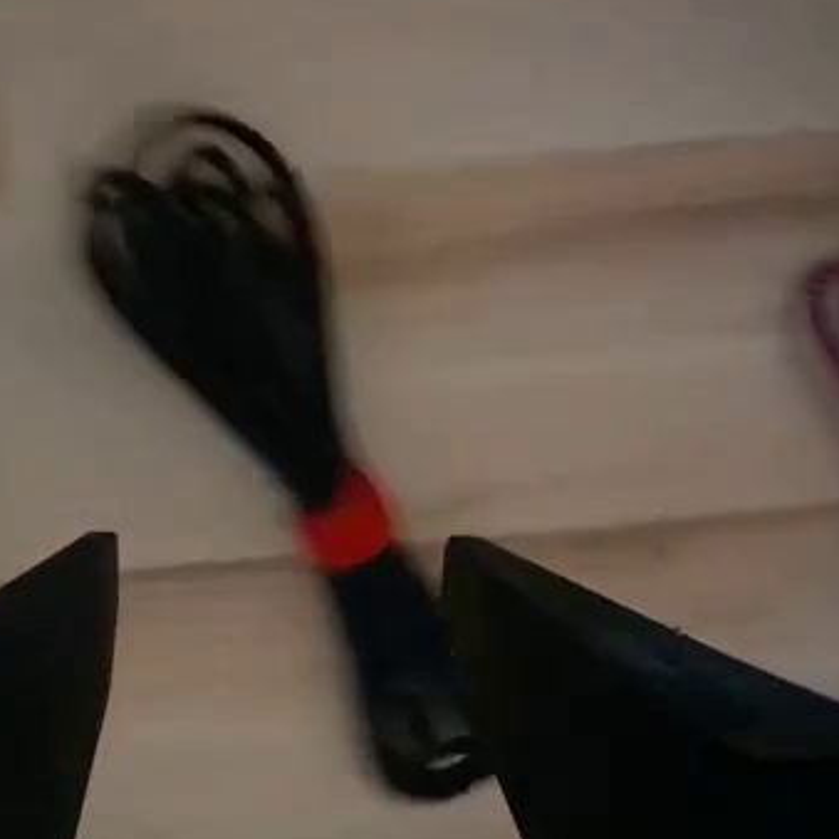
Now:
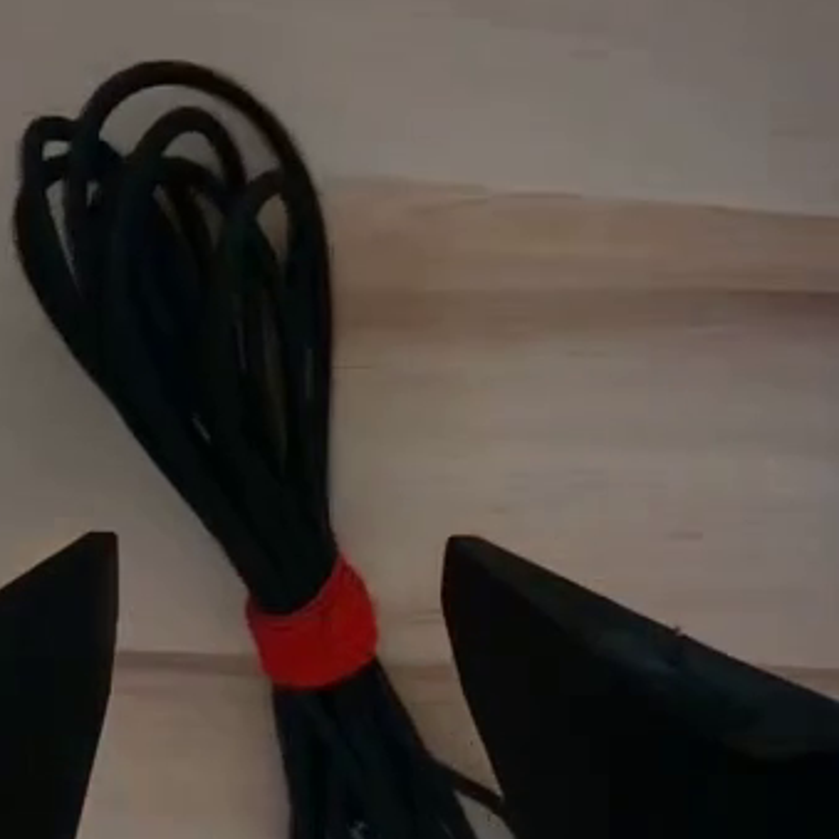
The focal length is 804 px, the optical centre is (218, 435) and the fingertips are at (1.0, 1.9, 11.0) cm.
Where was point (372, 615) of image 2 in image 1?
[384, 508]
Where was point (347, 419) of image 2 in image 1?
[359, 353]
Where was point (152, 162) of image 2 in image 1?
[178, 189]
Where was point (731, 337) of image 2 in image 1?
[657, 247]
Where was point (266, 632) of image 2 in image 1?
[309, 527]
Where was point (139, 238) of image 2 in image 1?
[179, 249]
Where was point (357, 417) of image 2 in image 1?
[367, 350]
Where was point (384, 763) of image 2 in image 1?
[409, 634]
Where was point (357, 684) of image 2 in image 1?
[380, 564]
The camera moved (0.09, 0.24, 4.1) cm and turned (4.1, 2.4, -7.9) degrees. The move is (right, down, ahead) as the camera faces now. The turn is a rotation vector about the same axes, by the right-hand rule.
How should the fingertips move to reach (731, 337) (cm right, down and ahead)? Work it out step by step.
Same point in image 1: (657, 247)
Lens distortion: small
With the camera's turn undone = (657, 247) rotated by (-4.1, -2.4, 7.9) degrees = (627, 367)
Shift in x = 627 - 731 = -104 px
Pixels from centre = 627 - 218 = 409 px
Depth = (focal length * move right - pixels from centre * move ahead) / shift = (804 * 0.09 - 409 * 4.1) / (-104) = (72.36 - 1676.9) / (-104) = -1604.54 / (-104) = 15.4 cm
Right of the camera = (x - centre x) * depth / focal length = (731 - 218) * 15.4 / 804 = 9.8 cm
Down from the camera = (y - centre y) * depth / focal length = (337 - 435) * 15.4 / 804 = -1.9 cm
Offset = (right, down, depth) - fingertips = (9.8, -1.9, 15.4) - (1.0, 1.9, 11.0) = (8.8, -3.8, 4.4) cm
Between the fingers? no
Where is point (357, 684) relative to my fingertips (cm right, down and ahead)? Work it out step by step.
Same point in image 1: (380, 564)
Lens distortion: small
With the camera's turn undone = (380, 564) rotated by (-4.1, -2.4, 7.9) degrees = (324, 642)
Shift in y = 642 - 684 = -42 px
Pixels from centre = 642 - 435 = 207 px
Depth = (focal length * move down - pixels from centre * move ahead) / shift = (804 * 0.24 - 207 * 4.1) / (-42) = (192.96 - 848.7) / (-42) = -655.74 / (-42) = 15.6 cm
Right of the camera = (x - centre x) * depth / focal length = (357 - 218) * 15.6 / 804 = 2.7 cm
Down from the camera = (y - centre y) * depth / focal length = (684 - 435) * 15.6 / 804 = 4.8 cm
Offset = (right, down, depth) - fingertips = (2.7, 4.8, 15.6) - (1.0, 1.9, 11.0) = (1.7, 2.9, 4.6) cm
Between the fingers? no
